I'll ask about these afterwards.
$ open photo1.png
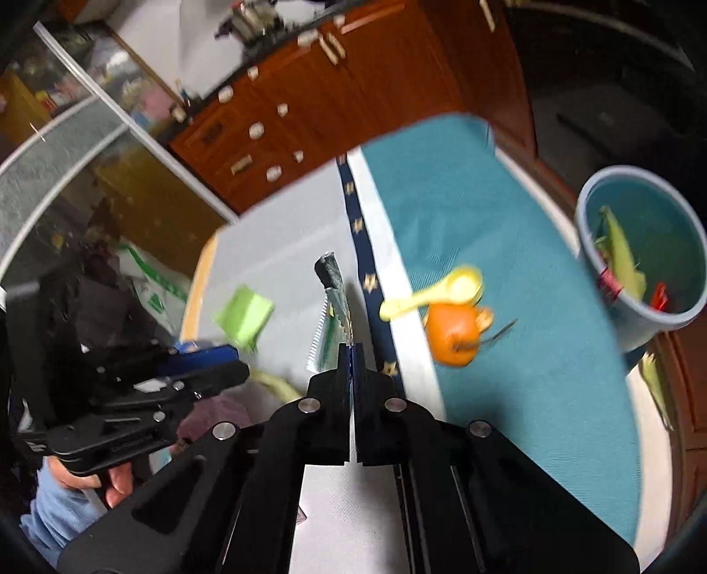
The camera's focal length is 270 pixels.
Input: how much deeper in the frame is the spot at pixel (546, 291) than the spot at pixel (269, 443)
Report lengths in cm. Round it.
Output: 12
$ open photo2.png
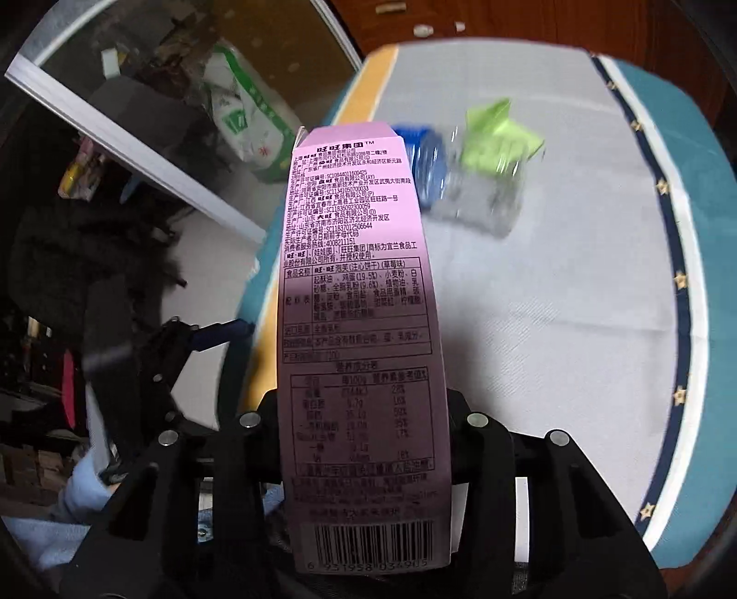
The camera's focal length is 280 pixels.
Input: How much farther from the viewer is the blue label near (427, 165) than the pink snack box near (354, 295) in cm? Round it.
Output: 11
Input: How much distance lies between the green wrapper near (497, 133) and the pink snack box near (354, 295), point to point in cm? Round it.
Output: 25
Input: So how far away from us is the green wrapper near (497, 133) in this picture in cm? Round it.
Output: 22
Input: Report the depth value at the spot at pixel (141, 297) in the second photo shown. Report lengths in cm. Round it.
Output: 141
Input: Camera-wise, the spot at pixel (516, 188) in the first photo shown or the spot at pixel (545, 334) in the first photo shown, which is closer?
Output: spot at pixel (545, 334) in the first photo shown
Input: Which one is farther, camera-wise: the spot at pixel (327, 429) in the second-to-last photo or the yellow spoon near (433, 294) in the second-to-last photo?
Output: yellow spoon near (433, 294) in the second-to-last photo
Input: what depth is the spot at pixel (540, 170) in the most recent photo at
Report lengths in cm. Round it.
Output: 20
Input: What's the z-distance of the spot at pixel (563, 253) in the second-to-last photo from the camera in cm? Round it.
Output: 18
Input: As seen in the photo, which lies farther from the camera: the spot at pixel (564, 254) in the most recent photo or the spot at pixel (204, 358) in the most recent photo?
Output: spot at pixel (204, 358) in the most recent photo
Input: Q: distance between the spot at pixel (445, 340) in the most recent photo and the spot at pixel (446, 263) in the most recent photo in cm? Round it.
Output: 6
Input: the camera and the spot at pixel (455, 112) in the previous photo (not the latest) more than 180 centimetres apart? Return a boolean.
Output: False
